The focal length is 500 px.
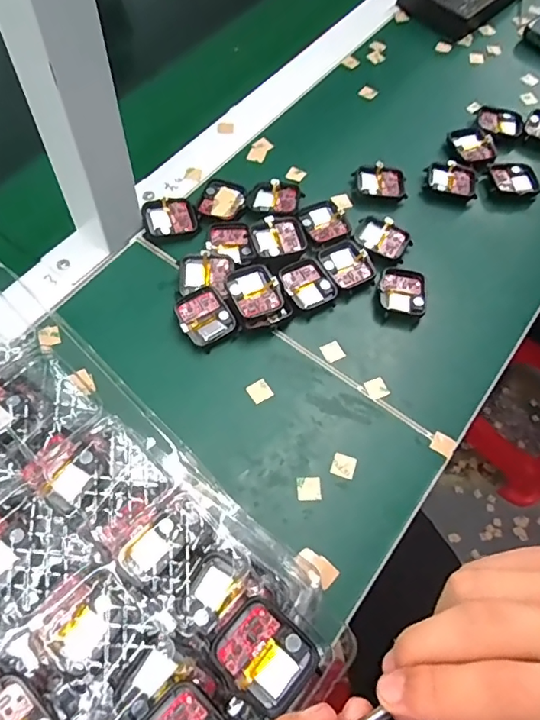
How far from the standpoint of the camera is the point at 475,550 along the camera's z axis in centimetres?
104.4

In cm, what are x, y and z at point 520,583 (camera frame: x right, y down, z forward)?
(9.9, 8.9, 20.1)

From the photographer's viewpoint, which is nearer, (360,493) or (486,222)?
(360,493)

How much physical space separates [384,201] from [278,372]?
19.6cm

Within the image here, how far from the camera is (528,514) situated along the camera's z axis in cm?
110.1

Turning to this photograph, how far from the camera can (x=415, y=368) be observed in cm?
39.3

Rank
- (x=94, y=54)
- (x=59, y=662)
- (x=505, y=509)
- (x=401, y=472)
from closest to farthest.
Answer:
(x=59, y=662)
(x=94, y=54)
(x=401, y=472)
(x=505, y=509)

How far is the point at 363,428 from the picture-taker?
36.0 centimetres

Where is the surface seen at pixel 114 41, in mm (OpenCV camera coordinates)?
(-347, -710, 1151)

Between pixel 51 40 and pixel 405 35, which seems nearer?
pixel 51 40

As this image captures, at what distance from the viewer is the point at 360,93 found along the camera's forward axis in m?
0.53

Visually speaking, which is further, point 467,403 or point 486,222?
point 486,222

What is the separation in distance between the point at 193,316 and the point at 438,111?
351mm

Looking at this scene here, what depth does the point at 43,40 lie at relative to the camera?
0.873 feet

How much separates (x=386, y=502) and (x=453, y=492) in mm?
855

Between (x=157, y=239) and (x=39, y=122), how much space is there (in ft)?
0.39

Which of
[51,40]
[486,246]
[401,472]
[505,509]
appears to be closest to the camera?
[51,40]

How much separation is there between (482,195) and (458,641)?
0.41 m

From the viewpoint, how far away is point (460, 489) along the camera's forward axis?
43.74 inches

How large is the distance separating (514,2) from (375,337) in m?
0.50

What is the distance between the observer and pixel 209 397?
1.195ft

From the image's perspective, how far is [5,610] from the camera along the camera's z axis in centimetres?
22.3

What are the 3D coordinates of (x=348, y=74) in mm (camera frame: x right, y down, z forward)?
(81, -296, 546)
